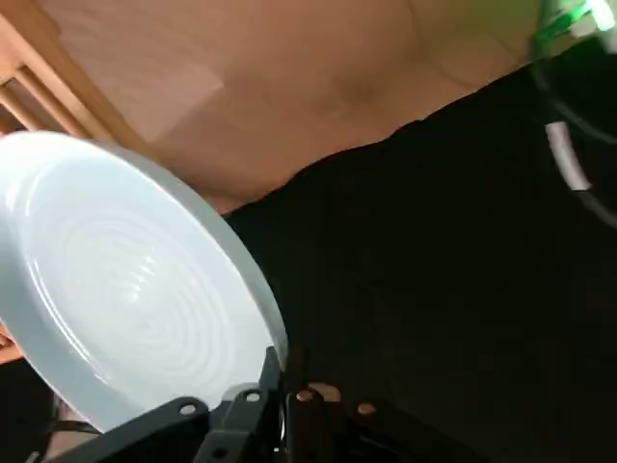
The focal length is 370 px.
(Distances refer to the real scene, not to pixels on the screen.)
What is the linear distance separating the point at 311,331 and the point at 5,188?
0.643 m

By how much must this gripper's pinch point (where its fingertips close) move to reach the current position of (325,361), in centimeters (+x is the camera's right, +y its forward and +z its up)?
(3.9, 58.2, -19.9)

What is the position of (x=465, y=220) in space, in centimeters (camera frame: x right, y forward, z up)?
(27.2, 65.2, 2.2)

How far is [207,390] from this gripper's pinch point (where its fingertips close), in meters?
0.065

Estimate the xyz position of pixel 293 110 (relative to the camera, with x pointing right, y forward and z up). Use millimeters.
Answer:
(-24, 551, 181)

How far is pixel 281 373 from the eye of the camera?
0.414 feet

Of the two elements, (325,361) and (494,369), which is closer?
(494,369)

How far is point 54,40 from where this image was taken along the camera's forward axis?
181 mm

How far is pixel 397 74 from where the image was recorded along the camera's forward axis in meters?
0.528

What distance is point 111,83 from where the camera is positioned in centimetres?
41.4

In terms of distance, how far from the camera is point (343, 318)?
73.0 cm

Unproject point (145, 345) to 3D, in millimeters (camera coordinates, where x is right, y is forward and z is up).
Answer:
(-90, 202, -61)

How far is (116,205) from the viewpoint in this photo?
15.7cm

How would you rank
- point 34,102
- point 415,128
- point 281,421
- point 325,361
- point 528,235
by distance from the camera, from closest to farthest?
1. point 281,421
2. point 34,102
3. point 528,235
4. point 415,128
5. point 325,361

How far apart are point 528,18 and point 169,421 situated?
1.931ft

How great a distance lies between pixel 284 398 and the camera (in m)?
0.116

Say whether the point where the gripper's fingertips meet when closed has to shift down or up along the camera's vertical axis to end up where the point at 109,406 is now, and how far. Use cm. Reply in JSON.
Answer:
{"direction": "down", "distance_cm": 4.6}

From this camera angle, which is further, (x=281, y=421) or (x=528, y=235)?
(x=528, y=235)

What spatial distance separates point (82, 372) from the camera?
0.217 meters

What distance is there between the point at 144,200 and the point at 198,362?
0.298 feet

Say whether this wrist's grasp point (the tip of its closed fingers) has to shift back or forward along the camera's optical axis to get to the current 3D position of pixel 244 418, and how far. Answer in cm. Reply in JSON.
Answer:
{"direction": "back", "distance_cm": 5.8}

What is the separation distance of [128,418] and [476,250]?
0.585 meters

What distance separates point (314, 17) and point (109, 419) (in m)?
0.402

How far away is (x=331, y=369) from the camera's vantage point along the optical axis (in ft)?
2.400

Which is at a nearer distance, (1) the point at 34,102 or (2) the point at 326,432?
(2) the point at 326,432

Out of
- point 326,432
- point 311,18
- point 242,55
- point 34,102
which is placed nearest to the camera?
point 326,432

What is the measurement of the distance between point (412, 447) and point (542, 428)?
0.659 metres
